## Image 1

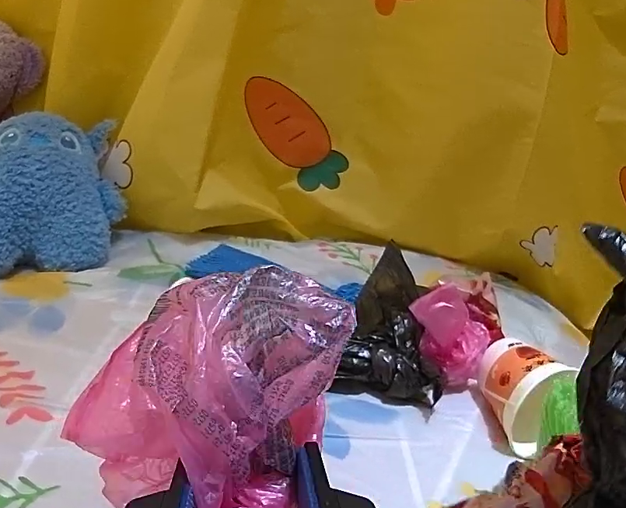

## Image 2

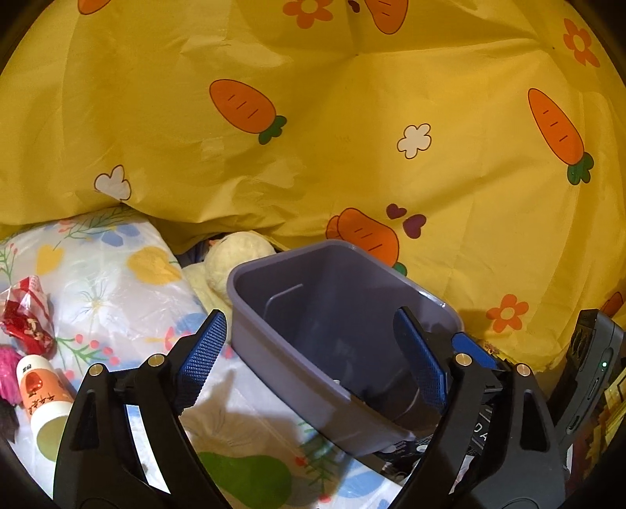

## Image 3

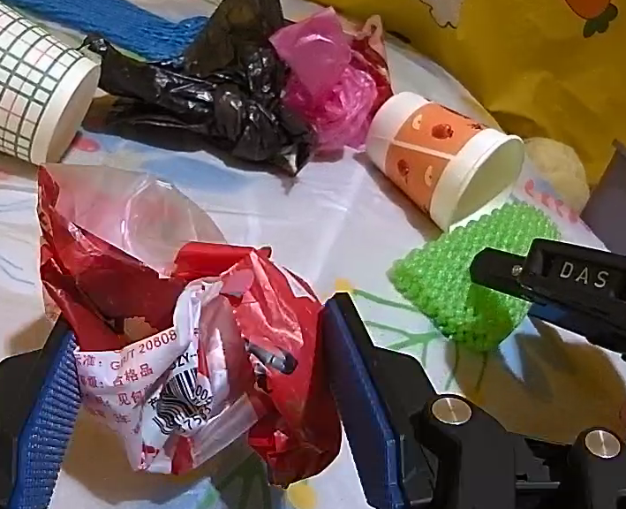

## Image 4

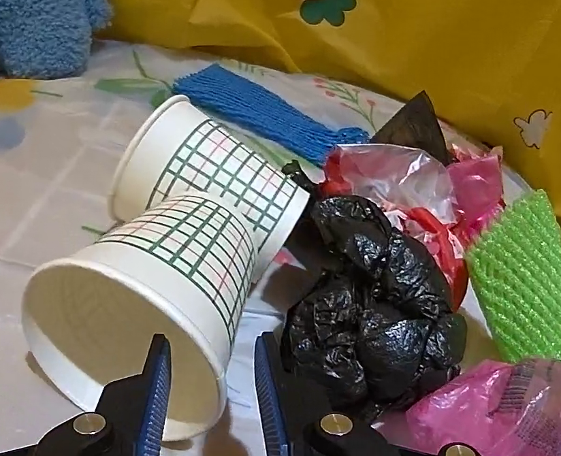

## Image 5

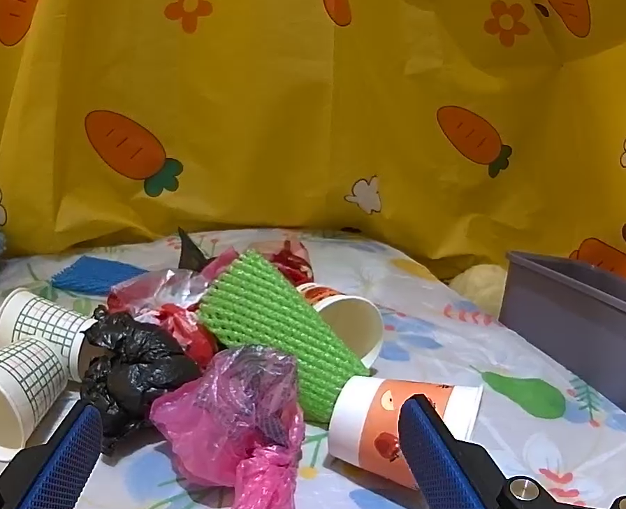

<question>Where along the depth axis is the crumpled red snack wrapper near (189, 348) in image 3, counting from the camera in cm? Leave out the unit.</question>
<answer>10.1</answer>
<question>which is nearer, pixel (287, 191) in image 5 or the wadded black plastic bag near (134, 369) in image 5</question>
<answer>wadded black plastic bag near (134, 369) in image 5</answer>
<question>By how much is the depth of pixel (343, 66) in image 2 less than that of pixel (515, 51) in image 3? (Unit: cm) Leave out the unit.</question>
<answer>27.4</answer>
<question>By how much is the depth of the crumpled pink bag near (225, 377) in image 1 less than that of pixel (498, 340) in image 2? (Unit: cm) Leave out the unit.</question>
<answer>22.6</answer>
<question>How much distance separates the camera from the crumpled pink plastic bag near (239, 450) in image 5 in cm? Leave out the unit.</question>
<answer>19.1</answer>
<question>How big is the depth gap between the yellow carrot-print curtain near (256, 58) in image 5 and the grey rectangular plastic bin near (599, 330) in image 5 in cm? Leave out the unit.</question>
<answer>17.2</answer>
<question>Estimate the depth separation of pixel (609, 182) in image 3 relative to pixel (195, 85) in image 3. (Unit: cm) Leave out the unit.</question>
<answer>16.7</answer>
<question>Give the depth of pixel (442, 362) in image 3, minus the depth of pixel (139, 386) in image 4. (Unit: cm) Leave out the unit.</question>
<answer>14.6</answer>
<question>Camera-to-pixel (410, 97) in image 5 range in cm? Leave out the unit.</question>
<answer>65.4</answer>
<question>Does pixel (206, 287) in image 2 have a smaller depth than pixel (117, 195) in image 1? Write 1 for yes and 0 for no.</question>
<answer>1</answer>
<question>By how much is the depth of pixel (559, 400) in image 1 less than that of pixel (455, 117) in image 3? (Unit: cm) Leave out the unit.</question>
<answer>4.3</answer>
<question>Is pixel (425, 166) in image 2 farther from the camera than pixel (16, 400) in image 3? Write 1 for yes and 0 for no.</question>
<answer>1</answer>
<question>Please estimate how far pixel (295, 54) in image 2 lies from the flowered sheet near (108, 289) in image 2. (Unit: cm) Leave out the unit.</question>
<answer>45.3</answer>
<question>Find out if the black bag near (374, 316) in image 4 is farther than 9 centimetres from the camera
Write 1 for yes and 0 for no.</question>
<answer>1</answer>
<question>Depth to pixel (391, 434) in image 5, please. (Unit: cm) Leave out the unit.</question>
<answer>20.9</answer>
